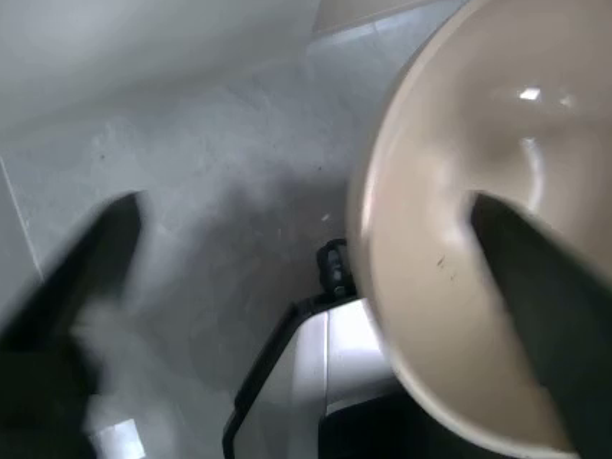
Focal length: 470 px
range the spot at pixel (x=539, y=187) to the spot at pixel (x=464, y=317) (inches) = 2.5
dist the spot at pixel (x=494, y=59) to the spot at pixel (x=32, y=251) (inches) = 23.9
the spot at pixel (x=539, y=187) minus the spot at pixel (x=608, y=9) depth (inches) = 1.8
